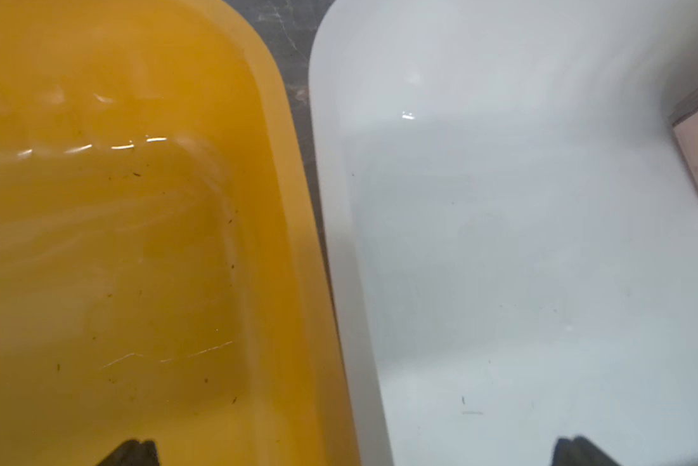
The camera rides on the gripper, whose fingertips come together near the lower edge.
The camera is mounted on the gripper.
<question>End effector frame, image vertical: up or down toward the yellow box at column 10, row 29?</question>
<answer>Nudge it up.</answer>
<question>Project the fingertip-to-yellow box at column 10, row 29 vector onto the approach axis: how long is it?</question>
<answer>The yellow box at column 10, row 29: 8.0 cm.</answer>
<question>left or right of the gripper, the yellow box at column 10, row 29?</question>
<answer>It's left for the yellow box at column 10, row 29.</answer>
